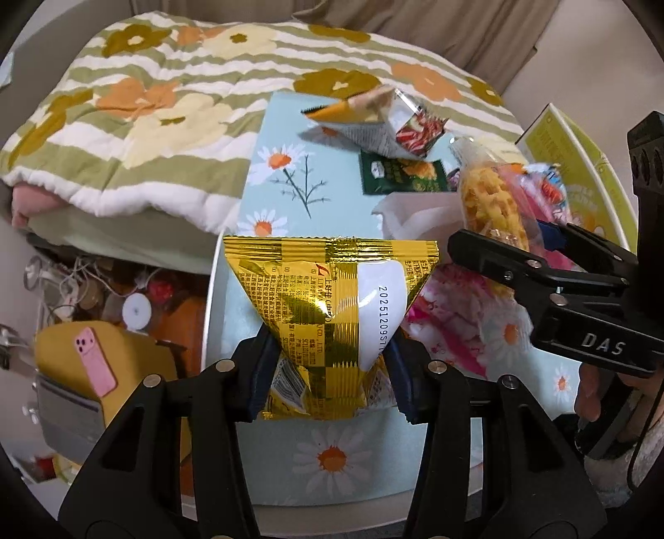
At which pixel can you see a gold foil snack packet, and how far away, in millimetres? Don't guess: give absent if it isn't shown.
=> 332,299, 98 mm
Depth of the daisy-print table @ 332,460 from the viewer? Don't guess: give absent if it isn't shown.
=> It's 132 mm away.
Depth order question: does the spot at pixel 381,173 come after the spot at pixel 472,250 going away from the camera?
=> yep
